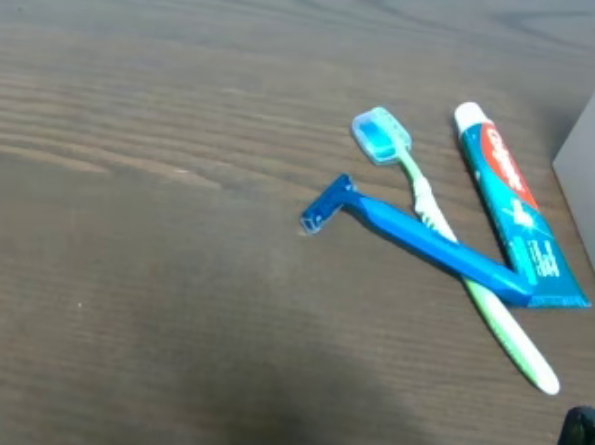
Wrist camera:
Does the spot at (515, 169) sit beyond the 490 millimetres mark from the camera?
nope

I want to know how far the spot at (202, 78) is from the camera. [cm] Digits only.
38.7

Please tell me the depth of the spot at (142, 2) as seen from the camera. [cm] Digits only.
44.7

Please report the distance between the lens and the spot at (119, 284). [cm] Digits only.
26.4

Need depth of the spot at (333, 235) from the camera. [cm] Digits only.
30.3

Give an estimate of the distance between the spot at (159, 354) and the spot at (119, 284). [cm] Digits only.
4.2

